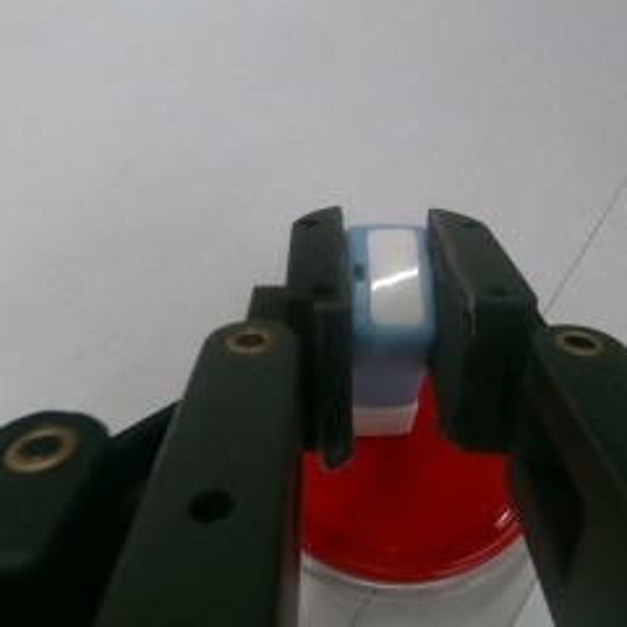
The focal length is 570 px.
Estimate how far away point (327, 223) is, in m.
0.11
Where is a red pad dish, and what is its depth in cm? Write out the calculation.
Pixel: (408, 515)
Edges: (363, 437), (448, 575)
Size in pixels = sqrt((448 - 363)^2 + (575 - 437)^2) = 162 px
Physical size: about 3.3 cm
Distance from the camera = focal length * physical size / size in pixels = 570 * 3.3 / 162 = 11.6 cm
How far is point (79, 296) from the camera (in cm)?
15.9
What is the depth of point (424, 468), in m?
0.13
